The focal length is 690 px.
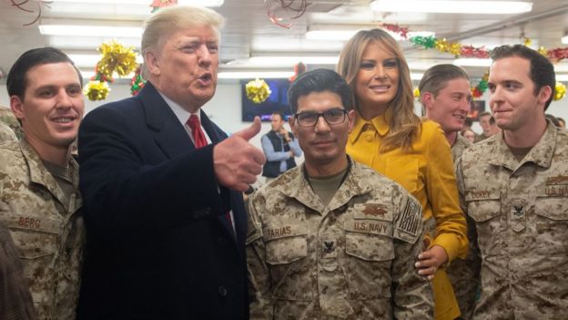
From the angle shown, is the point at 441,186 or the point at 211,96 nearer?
the point at 211,96

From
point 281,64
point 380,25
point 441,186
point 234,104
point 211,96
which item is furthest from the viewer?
point 234,104

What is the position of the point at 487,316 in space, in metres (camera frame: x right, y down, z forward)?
(0.85, 0.65, 2.87)

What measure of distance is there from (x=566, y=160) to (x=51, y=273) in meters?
2.02

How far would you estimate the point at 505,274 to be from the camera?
2.80 m

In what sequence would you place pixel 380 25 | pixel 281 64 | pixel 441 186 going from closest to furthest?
pixel 441 186 → pixel 380 25 → pixel 281 64

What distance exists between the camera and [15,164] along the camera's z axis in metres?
2.25

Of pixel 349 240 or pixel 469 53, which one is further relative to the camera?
pixel 469 53

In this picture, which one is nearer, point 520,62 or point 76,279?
point 76,279

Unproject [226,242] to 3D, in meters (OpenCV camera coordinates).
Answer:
(-0.17, 0.25, 2.06)

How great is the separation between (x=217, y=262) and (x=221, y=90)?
52.1 ft

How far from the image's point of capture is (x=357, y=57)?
2.76 m

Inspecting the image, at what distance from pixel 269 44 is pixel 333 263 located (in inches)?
394

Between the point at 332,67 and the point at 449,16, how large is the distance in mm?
4384

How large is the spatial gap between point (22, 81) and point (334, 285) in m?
1.28

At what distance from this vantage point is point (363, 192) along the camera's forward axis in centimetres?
234

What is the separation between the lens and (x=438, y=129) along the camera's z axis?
2693mm

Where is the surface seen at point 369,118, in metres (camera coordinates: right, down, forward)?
(0.35, -0.17, 2.83)

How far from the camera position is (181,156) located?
159 centimetres

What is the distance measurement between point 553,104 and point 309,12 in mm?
12605

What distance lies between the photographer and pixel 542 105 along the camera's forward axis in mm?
2969

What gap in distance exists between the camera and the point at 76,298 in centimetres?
223

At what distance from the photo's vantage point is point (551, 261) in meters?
2.72
